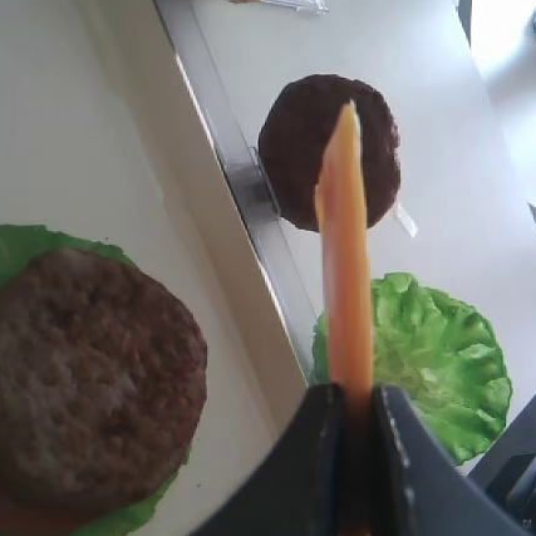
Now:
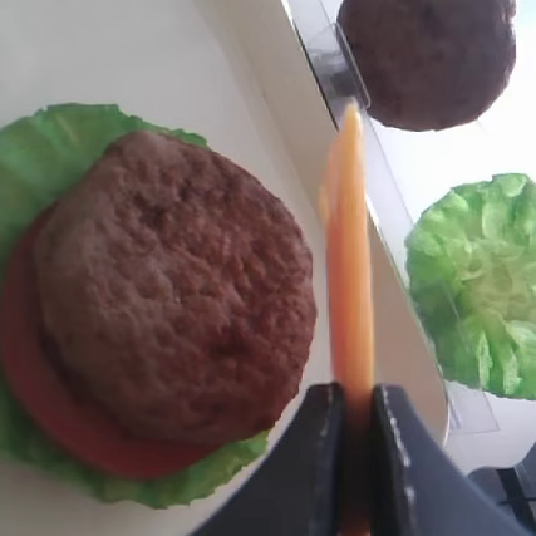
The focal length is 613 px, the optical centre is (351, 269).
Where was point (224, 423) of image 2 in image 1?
[107, 492]
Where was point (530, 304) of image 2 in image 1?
[418, 385]
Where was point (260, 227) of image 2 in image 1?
[159, 325]
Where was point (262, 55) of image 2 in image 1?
[187, 169]
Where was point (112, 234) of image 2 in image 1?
[23, 332]
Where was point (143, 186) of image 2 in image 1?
[56, 293]
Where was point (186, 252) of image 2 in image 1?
[88, 347]
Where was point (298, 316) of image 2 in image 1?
[186, 401]
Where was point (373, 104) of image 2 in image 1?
[285, 211]
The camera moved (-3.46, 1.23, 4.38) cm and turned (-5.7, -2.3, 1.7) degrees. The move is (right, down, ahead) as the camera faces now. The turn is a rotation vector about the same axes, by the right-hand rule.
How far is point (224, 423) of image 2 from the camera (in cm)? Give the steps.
Same point in image 1: (107, 492)
Lens distortion: small
With the camera's turn undone = (107, 492) rotated by (5.7, 2.3, -1.7) degrees = (148, 429)
Shift in x = 148 − 224 = -76 px
Pixels from centre = 148 − 351 = -203 px
Depth = (focal length × move right − pixels from centre × move ahead) / shift = (613 × (-3.46) − (-203) × 4.38) / (-76) = (-2120.98 − (-889.14)) / (-76) = -1231.84 / (-76) = 16.2 cm
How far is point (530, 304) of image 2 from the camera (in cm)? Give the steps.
Same point in image 1: (418, 385)
Lens distortion: small
With the camera's turn undone = (418, 385) rotated by (5.7, 2.3, -1.7) degrees = (444, 321)
Shift in x = 444 − 530 = -86 px
Pixels from centre = 444 − 351 = 93 px
Depth = (focal length × move right − pixels from centre × move ahead) / shift = (613 × (-3.46) − 93 × 4.38) / (-86) = (-2120.98 − 407.34) / (-86) = -2528.32 / (-86) = 29.4 cm
